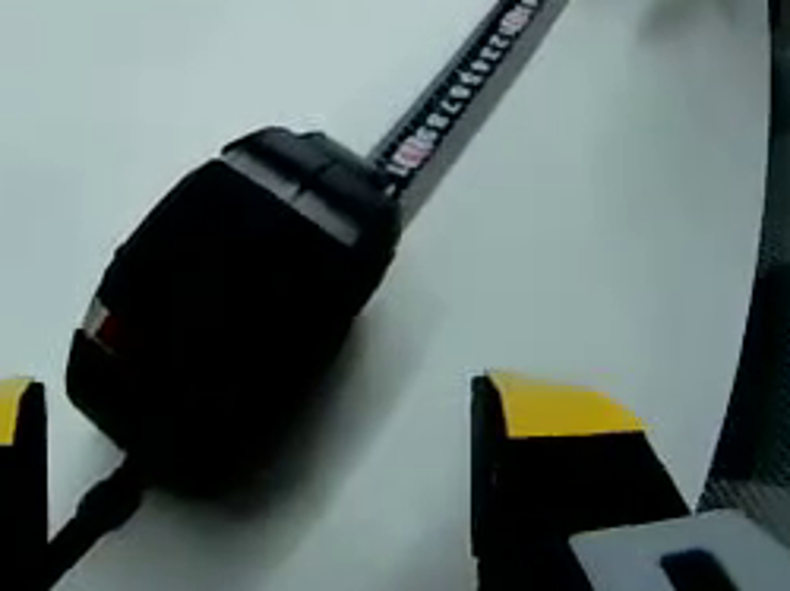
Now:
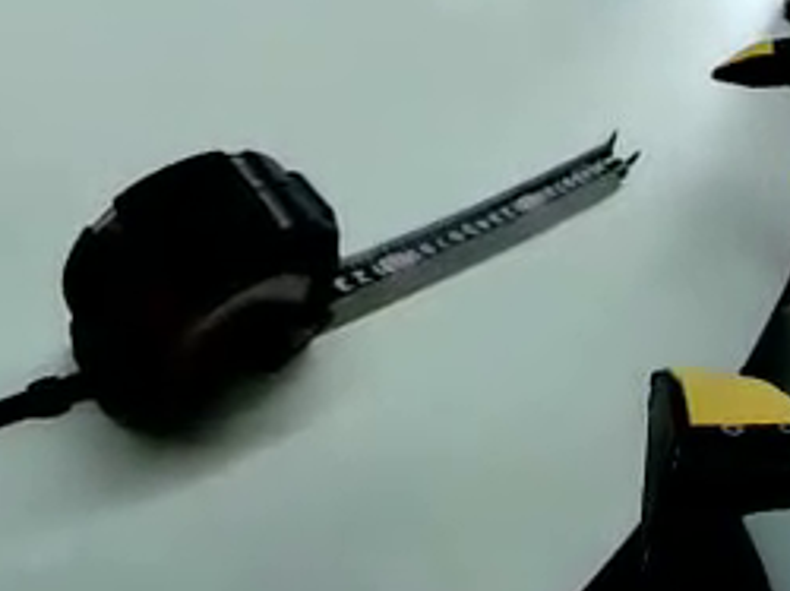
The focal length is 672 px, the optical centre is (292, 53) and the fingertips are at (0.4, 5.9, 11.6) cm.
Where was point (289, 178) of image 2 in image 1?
[316, 157]
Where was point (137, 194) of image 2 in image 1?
[131, 258]
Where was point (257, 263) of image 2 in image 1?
[317, 286]
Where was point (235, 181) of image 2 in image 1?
[257, 199]
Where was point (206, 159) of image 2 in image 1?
[204, 177]
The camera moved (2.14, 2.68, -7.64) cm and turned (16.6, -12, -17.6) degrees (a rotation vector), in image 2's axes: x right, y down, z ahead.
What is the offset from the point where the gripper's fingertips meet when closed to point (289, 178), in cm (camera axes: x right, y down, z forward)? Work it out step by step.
Match in image 1: (316, 157)
Lens distortion: small
With the camera's turn undone = (316, 157) rotated by (-16.6, 12, 17.6) degrees = (398, 401)
Disparity in y = 401 - 178 = 223 px
Pixels from centre = 401 - 53 = 348 px
Depth = (focal length * move down - pixels from centre * move ahead) / disparity = (672 * 2.68 - 348 * (-7.64)) / 223 = (1800.96 - (-2658.72)) / 223 = 4459.68 / 223 = 20.0 cm
Right of the camera = (x - centre x) * depth / focal length = (289 - 292) * 20.0 / 672 = -0.1 cm
Down from the camera = (y - centre y) * depth / focal length = (178 - 53) * 20.0 / 672 = 3.7 cm
From the fingertips = (right, down, depth) - fingertips = (-0.1, 3.7, 20.0) - (0.4, 5.9, 11.6) = (-0.5, -2.2, 8.4) cm
Between the fingers? no
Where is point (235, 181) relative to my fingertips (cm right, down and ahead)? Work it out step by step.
Match in image 1: (257, 199)
Lens distortion: small
With the camera's turn undone = (257, 199) rotated by (-16.6, 12, 17.6) degrees = (321, 424)
Disparity in y = 424 - 181 = 243 px
Pixels from centre = 424 - 53 = 371 px
Depth = (focal length * move down - pixels from centre * move ahead) / disparity = (672 * 2.68 - 371 * (-7.64)) / 243 = (1800.96 - (-2834.44)) / 243 = 4635.4 / 243 = 19.1 cm
Right of the camera = (x - centre x) * depth / focal length = (235 - 292) * 19.1 / 672 = -1.6 cm
Down from the camera = (y - centre y) * depth / focal length = (181 - 53) * 19.1 / 672 = 3.6 cm
From the fingertips = (right, down, depth) - fingertips = (-1.6, 3.6, 19.1) - (0.4, 5.9, 11.6) = (-2.0, -2.3, 7.5) cm
Between the fingers? no
